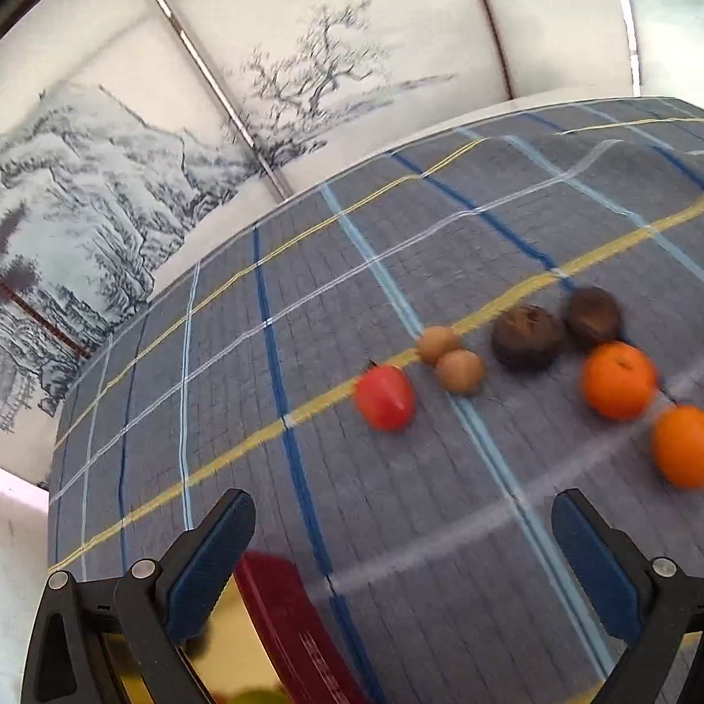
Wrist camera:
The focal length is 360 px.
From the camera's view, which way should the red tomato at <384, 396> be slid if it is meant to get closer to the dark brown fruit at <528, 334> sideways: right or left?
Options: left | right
right
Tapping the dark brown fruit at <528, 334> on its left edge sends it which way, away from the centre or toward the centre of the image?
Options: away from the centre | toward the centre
away from the centre
